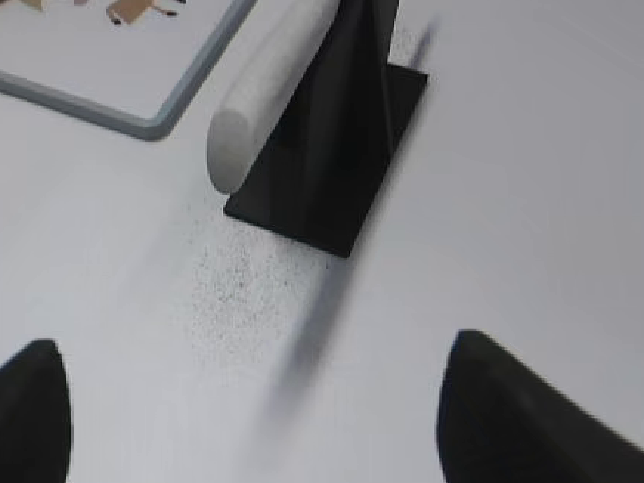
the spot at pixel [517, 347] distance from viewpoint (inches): 15
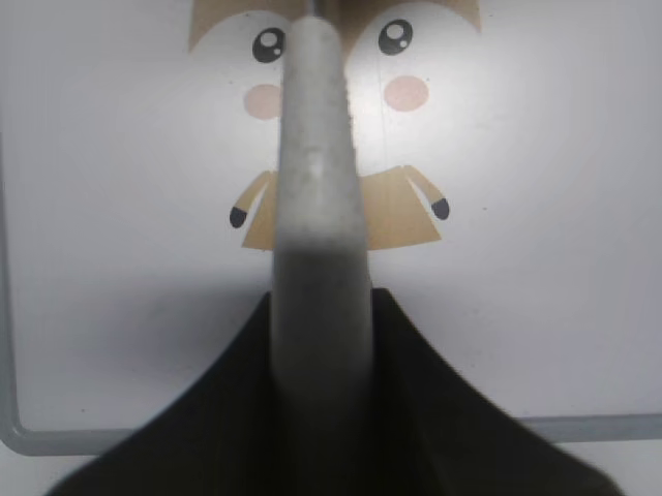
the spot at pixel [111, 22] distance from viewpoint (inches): 6
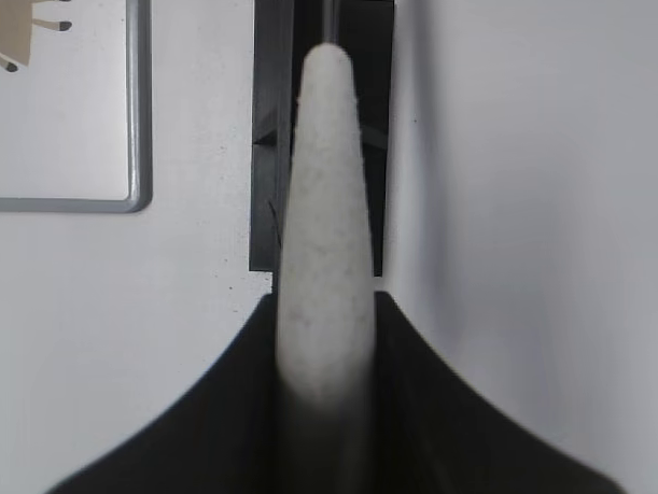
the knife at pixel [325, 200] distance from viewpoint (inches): 4
